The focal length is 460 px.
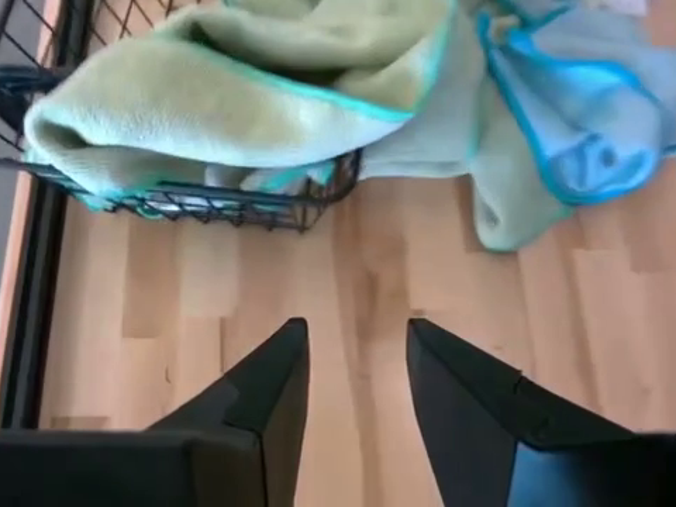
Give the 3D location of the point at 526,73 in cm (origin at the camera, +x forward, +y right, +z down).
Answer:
(35.1, 14.2, -13.6)

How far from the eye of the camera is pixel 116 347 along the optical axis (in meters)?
0.33

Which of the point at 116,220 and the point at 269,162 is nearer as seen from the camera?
the point at 269,162

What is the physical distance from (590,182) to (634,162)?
0.04 metres

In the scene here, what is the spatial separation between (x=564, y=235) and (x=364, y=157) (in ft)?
0.56

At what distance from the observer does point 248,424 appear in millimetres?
59

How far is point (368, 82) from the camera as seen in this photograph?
24.0 cm

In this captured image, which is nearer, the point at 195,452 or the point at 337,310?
the point at 195,452

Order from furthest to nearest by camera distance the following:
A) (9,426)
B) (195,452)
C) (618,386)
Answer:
(618,386), (9,426), (195,452)

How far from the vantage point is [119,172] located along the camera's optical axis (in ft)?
0.71

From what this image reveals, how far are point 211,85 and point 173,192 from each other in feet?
0.19

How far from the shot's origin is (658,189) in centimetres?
38.6

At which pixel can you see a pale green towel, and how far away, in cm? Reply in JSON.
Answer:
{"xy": [244, 92], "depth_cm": 22.7}

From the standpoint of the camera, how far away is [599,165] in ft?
1.13

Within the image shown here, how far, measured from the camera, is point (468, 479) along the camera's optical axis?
0.07 m

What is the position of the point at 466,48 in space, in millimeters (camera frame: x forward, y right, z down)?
(340, 94, -151)

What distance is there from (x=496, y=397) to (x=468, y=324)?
29.0 cm

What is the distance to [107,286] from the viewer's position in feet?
1.12
